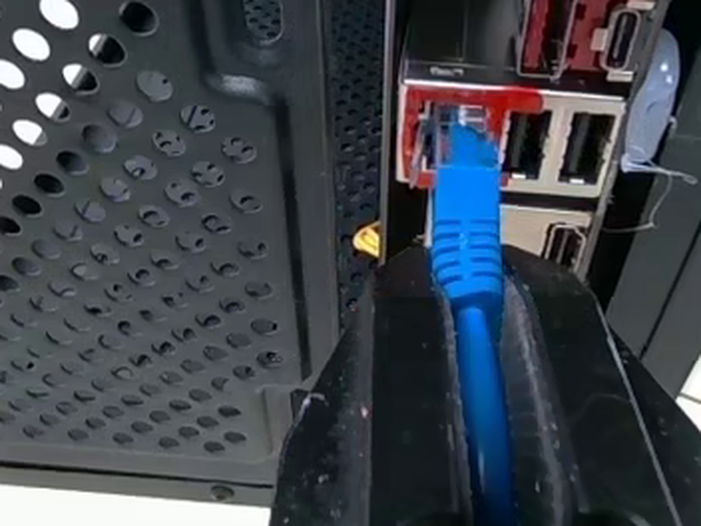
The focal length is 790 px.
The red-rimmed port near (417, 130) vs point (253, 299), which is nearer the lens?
Should be the red-rimmed port near (417, 130).

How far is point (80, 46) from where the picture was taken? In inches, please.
Around 4.6 inches.

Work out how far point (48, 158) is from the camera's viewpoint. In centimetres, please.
13.3 centimetres or so.

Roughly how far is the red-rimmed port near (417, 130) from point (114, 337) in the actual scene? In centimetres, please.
The distance is about 8.6 centimetres.

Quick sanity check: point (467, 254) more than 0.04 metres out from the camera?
yes

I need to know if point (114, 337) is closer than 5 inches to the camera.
no

